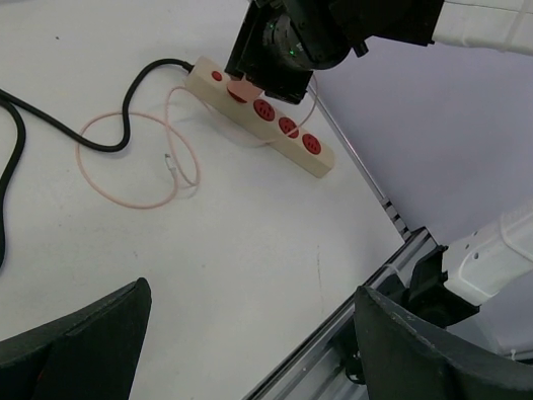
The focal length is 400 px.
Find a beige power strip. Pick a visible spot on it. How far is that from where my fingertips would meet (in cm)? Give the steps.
Where the fingertips would meet: at (251, 292), depth ≈ 14.9 cm
Beige power strip: at (206, 83), depth ≈ 52.2 cm
Forward = object depth − fingertip depth = 52.2 − 14.9 = 37.3 cm
Right of the fingertips ≈ -7.4 cm
Down from the fingertips ≈ -23.2 cm
Total distance = √(forward² + right² + down²) = √(37.3² + (-7.4)² + (-23.2)²) = 44.5 cm
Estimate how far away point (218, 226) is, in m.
0.47
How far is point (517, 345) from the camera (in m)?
0.75
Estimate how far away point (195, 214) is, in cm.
45.5
